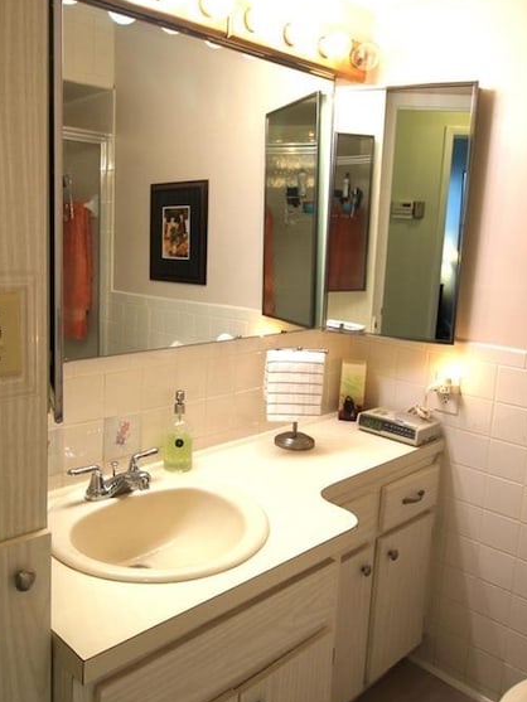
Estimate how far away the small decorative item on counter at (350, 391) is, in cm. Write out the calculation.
Edges: (354, 361), (350, 421)
Actual size ~ 21.7 cm
Apparent size = sqrt((354 - 350)**2 + (421 - 361)**2) = 60 px
Focal length ~ 580 px
Depth = focal length * actual size / apparent size = 580 * 21.7 / 60 = 209.8 cm
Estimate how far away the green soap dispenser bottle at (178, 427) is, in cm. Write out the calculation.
Edges: (177, 389), (180, 472)
Actual size ~ 21.8 cm
Apparent size = sqrt((180 - 177)**2 + (472 - 389)**2) = 83 px
Depth = focal length * actual size / apparent size = 580 * 21.8 / 83 = 152.3 cm
